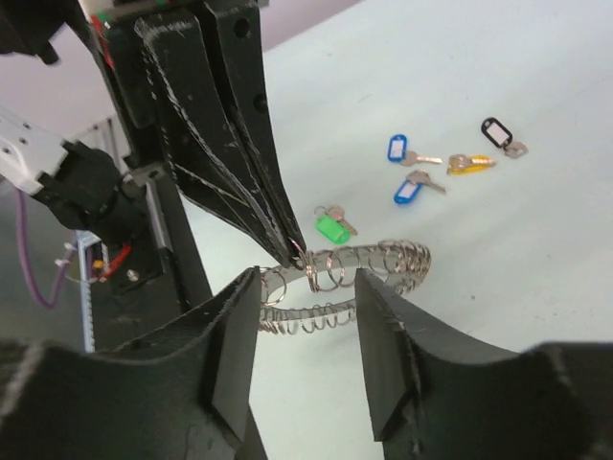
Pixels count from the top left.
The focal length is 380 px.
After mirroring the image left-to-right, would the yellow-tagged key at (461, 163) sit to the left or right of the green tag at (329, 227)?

left

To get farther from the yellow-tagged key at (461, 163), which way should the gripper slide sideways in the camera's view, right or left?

left

